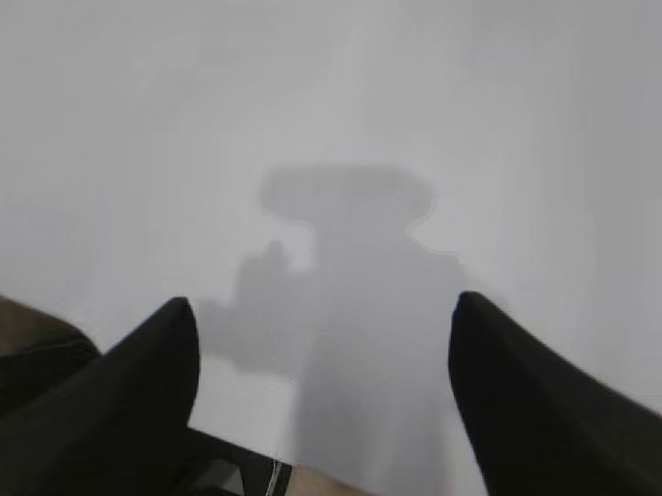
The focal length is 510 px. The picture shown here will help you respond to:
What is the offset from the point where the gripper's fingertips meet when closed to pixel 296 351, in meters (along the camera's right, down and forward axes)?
(-0.017, 0.034, 0.125)

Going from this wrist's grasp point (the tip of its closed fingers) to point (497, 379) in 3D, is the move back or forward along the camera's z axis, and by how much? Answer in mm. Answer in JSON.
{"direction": "back", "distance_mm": 26}

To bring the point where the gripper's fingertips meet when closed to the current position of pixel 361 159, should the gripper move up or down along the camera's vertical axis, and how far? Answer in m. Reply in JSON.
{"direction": "up", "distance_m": 0.063}

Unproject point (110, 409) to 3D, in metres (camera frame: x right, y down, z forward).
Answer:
(-0.033, 0.027, 0.076)

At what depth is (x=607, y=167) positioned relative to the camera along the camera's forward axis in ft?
0.866

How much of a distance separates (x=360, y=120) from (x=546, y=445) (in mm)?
222

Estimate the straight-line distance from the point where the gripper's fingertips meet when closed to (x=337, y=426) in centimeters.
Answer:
13.4

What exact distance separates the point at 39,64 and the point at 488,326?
29.4 centimetres

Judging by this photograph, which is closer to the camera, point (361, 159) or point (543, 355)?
point (543, 355)

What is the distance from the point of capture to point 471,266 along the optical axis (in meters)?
0.255

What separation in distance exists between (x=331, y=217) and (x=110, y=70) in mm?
152

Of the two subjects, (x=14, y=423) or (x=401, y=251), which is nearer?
(x=14, y=423)

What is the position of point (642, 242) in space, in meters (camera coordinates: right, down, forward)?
(0.154, 0.006, 0.254)

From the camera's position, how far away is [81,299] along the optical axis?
25.7 centimetres

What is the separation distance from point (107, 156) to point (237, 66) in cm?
8.7

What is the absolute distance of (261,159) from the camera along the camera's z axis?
27.3 centimetres

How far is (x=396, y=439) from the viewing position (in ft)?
0.771

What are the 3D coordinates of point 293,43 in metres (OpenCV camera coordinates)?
(-0.023, -0.106, 0.291)

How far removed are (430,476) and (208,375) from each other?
113mm

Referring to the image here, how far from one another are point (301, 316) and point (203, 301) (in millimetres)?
51

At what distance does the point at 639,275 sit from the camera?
25.1 centimetres

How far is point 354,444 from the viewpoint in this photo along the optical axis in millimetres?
235

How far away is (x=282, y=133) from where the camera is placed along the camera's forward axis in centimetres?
27.7

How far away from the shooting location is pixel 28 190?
269 millimetres
